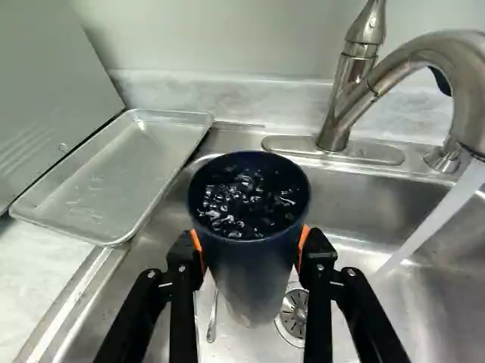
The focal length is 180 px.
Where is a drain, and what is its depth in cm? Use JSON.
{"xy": [290, 321], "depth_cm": 36.8}
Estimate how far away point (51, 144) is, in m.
0.315
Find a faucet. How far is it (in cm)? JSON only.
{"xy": [362, 39], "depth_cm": 21.9}
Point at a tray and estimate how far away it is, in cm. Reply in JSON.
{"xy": [98, 196], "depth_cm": 31.0}
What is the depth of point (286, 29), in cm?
32.1
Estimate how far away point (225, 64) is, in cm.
38.7
